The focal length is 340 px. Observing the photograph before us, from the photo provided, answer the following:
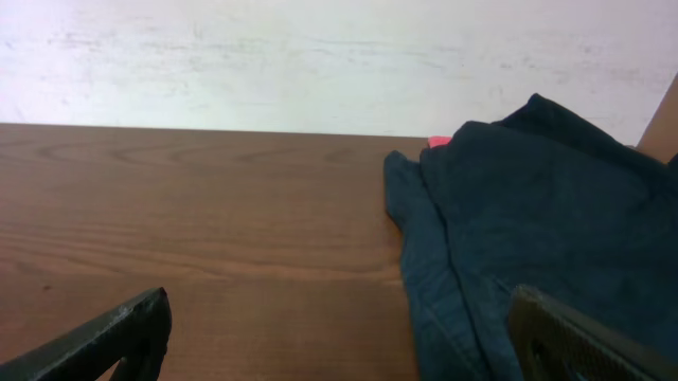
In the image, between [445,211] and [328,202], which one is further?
[328,202]

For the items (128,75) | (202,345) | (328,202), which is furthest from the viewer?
(128,75)

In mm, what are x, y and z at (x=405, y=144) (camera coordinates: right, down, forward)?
(118, -76, 587)

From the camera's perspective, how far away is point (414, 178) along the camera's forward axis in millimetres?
422

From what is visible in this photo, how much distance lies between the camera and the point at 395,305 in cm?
29.9

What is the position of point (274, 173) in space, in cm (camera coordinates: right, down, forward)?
(-8.6, -2.3, 48.6)

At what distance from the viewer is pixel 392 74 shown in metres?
0.557

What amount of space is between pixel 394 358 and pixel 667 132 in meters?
0.635

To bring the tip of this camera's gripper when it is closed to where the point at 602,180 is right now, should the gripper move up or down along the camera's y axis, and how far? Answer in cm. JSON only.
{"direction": "up", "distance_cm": 4.3}

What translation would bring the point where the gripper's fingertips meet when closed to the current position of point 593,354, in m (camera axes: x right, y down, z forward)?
(0.048, -0.004, -0.031)

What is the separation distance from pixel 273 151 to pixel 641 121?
2.083 feet

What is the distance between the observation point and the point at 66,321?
0.273 m

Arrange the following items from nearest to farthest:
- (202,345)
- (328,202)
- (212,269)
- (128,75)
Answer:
(202,345) < (212,269) < (328,202) < (128,75)

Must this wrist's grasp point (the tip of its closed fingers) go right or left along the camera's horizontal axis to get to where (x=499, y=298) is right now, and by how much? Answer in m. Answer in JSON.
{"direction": "right", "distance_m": 0.120}

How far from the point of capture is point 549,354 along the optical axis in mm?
75

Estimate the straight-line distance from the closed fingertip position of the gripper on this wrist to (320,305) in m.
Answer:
0.212

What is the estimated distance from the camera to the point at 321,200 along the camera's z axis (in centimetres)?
43.3

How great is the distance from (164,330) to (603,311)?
0.278 meters

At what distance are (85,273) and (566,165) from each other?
484 millimetres

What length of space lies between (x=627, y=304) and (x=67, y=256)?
0.479 m

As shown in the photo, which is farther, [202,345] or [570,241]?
[570,241]

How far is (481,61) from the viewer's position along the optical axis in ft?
1.792

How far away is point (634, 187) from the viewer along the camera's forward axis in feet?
1.062

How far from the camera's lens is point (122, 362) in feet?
0.270

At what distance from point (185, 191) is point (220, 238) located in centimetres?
11.5

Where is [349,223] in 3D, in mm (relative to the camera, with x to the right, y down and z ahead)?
(15, 40, 394)

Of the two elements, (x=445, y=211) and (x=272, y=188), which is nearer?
(x=445, y=211)
